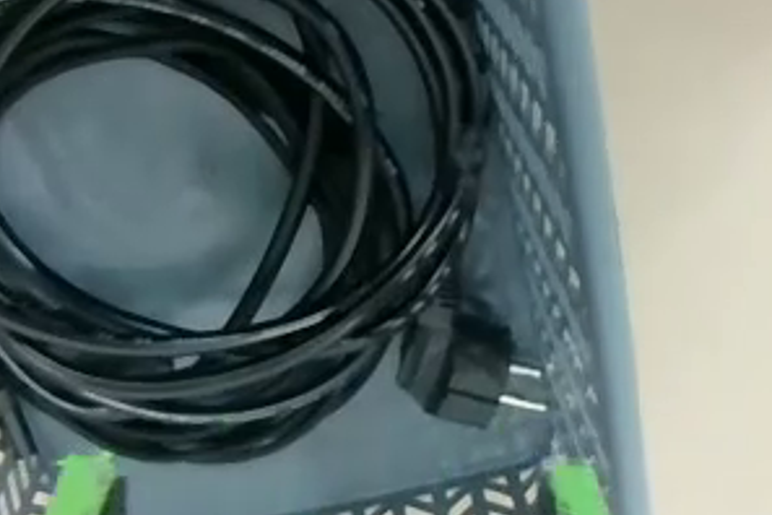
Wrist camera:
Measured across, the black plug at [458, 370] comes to 1.5 inches.
